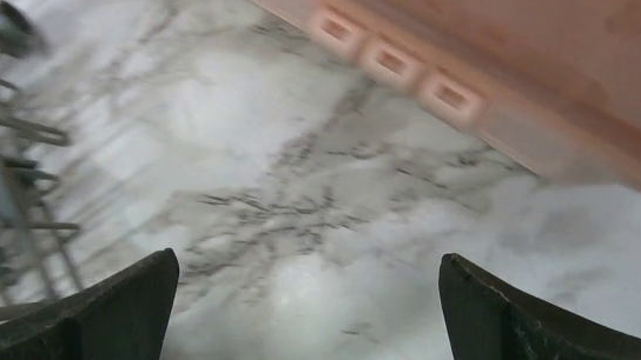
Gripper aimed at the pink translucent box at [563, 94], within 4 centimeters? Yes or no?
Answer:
no
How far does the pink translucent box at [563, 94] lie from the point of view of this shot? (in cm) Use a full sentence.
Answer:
The pink translucent box at [563, 94] is at a depth of 11.7 centimeters.
